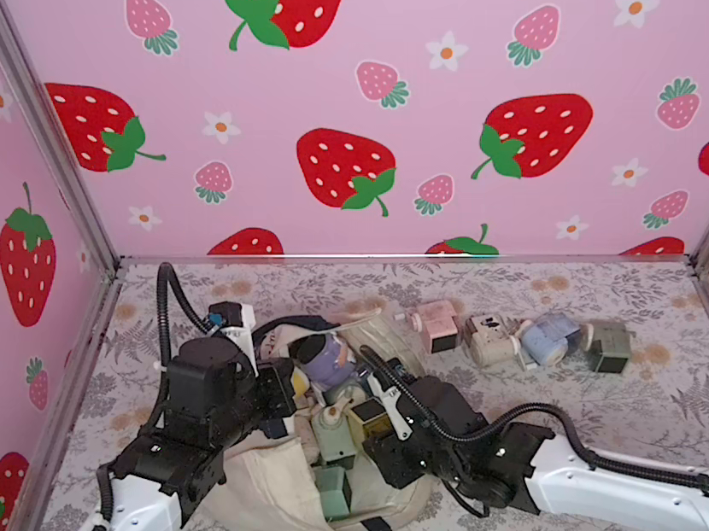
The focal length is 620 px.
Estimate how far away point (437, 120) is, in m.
1.047
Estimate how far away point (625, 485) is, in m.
0.527
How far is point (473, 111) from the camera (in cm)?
103.6
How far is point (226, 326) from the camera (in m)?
0.705
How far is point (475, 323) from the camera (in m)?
1.078
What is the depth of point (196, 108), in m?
1.032
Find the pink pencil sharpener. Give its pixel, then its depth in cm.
(438, 317), 107.6 cm
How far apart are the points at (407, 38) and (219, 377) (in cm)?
61.9
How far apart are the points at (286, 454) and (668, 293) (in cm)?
82.9
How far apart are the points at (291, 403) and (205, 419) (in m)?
0.133
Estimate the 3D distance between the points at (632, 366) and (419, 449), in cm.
52.9
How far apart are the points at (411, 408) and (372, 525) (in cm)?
26.2
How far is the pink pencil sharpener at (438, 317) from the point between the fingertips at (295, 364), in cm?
34.3
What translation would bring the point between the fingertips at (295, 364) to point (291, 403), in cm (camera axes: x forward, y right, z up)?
-10.1, 0.9, -3.8
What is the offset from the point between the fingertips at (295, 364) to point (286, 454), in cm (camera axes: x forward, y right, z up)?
-6.8, -0.2, -10.4
